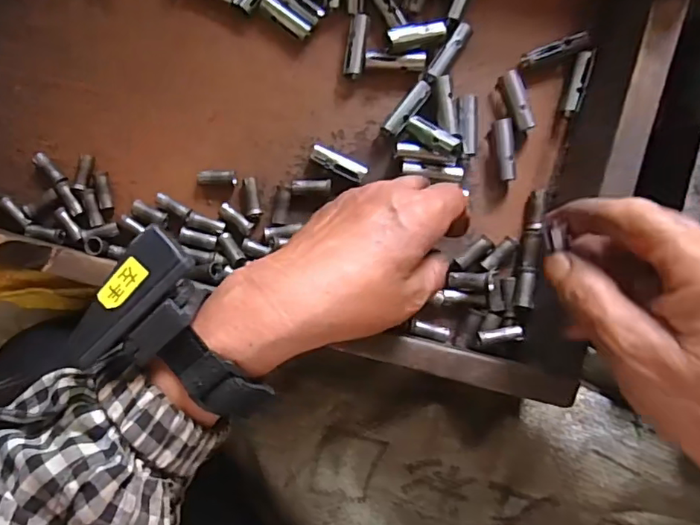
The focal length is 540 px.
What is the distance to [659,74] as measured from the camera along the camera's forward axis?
1.060 ft

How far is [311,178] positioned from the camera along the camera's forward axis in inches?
14.07

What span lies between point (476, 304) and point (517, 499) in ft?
0.393

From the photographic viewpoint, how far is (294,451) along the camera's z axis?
34.7 cm

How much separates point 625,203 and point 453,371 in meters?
0.112

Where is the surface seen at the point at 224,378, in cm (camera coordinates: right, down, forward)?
(-5.8, 5.2, 23.4)

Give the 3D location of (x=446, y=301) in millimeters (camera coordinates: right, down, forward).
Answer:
(56, 26, 354)

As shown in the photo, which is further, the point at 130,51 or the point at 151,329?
the point at 130,51

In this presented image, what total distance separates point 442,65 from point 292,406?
0.771 ft

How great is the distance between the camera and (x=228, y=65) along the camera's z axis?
356mm

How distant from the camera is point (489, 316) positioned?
14.11 inches

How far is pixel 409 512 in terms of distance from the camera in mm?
359

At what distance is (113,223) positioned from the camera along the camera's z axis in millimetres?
338

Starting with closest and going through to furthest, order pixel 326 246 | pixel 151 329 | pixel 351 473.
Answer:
1. pixel 151 329
2. pixel 326 246
3. pixel 351 473

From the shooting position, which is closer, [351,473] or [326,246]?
[326,246]

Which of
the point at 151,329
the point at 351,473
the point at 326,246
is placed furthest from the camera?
the point at 351,473

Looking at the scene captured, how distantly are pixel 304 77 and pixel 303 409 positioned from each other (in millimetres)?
218

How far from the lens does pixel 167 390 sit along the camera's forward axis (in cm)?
23.7

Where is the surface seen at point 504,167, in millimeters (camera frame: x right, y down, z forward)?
(89, -57, 360)

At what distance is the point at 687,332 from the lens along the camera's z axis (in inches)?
9.44

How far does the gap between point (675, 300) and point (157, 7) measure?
0.334m

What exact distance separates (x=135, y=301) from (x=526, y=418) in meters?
0.253

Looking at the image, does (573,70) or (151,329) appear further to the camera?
(573,70)
